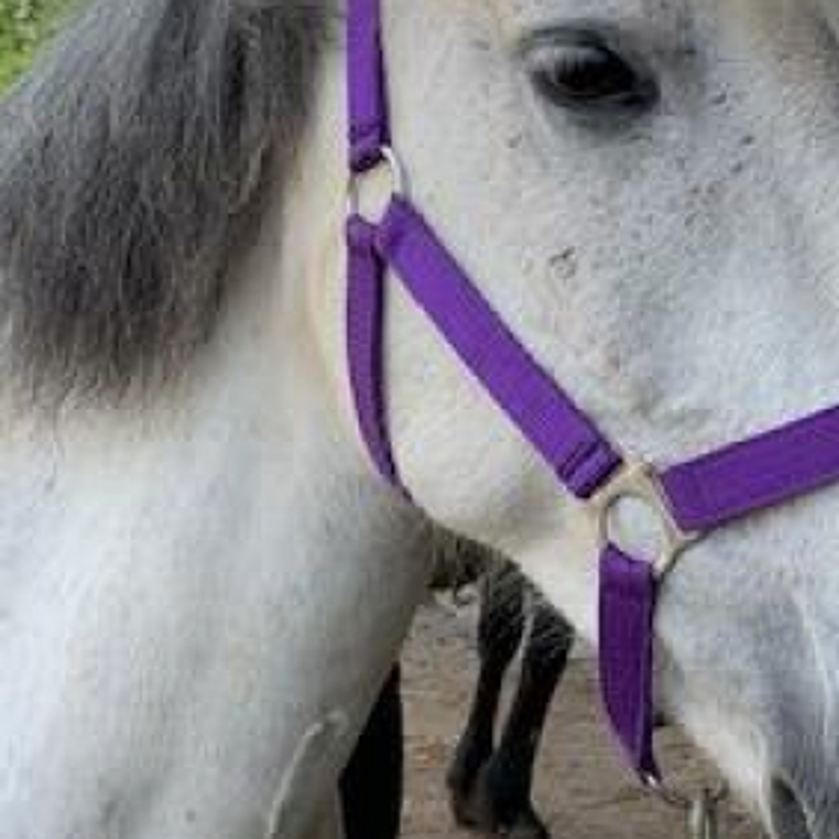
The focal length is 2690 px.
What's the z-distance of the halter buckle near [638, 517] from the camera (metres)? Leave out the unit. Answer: 1.251
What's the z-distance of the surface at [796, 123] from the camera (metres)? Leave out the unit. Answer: 1.251
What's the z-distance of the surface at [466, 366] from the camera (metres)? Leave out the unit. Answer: 1.283
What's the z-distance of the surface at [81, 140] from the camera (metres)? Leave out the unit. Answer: 1.386
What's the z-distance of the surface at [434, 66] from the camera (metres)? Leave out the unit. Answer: 1.313
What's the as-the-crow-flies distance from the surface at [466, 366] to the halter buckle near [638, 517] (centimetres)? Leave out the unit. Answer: 11.3
